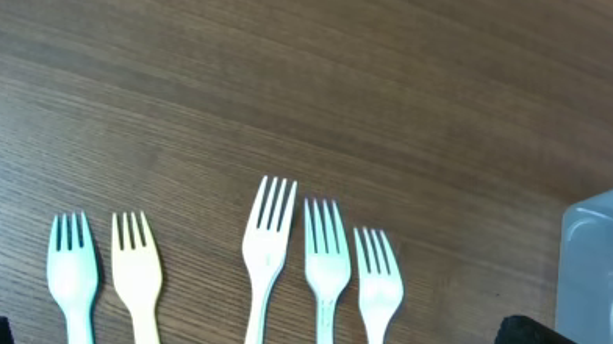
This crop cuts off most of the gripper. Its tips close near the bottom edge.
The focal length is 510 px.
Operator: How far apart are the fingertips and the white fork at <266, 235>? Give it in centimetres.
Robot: ~21.1 cm.
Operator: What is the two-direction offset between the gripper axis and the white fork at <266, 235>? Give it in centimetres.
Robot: 0.5 cm to the right, then 10.2 cm down.
